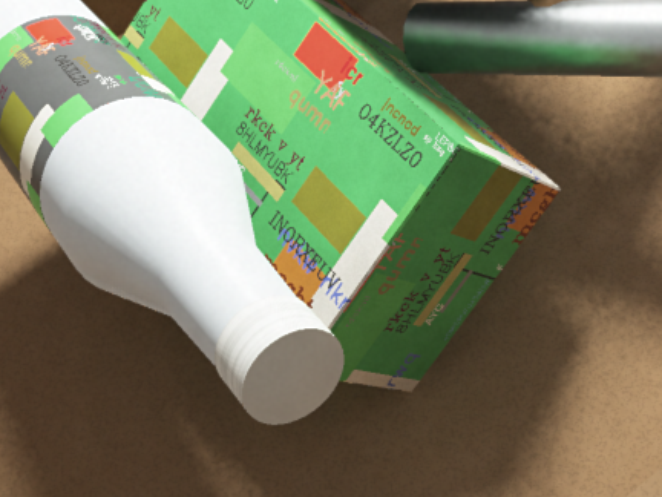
Which is closer to where the photo was taken from, the bottle @ <135, 189> or the spot at pixel <362, 485>?
(A) the bottle @ <135, 189>
(B) the spot at pixel <362, 485>
A
Which is closer to where the photo was taken from, the spot at pixel <627, 312> or the spot at pixel <181, 195>?
(A) the spot at pixel <181, 195>
(B) the spot at pixel <627, 312>
A
Which is closer to where the photo was taken from, the spot at pixel <429, 206> or the spot at pixel <17, 488>?
(A) the spot at pixel <17, 488>
(B) the spot at pixel <429, 206>
B
At what distance from the camera does the spot at pixel <425, 276> appear?
(A) 304 millimetres
(B) 432 millimetres
(C) 614 millimetres
B
depth from camera for the box @ <339, 151>
(A) 430 millimetres
(B) 749 millimetres
(C) 1305 millimetres
(D) 247 millimetres
A
So how far away from us is the spot at pixel <511, 325> in this picture?
(A) 480 millimetres
(B) 278 millimetres
(C) 827 millimetres
A
